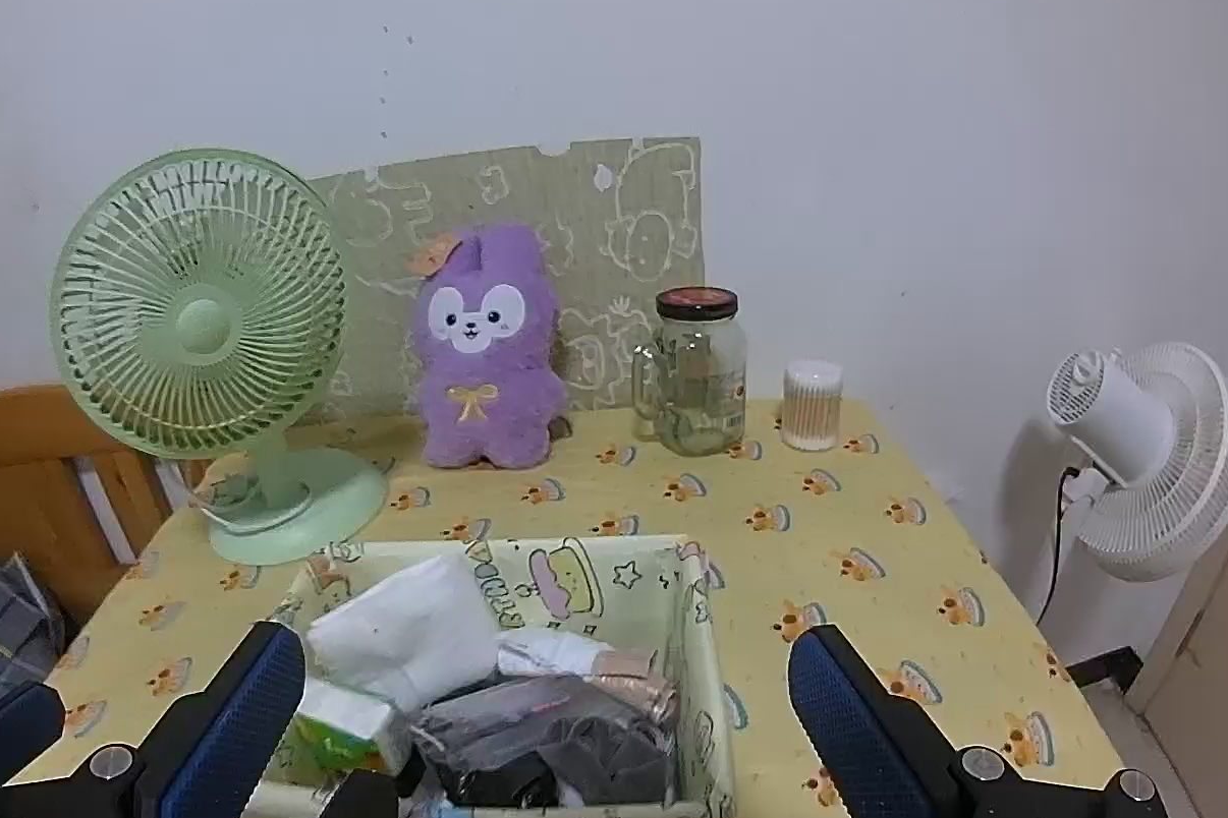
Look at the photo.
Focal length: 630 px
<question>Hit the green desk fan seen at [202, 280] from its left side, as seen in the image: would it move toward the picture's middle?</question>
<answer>yes</answer>
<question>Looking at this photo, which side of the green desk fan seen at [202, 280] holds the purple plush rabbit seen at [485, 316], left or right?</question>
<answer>right</answer>
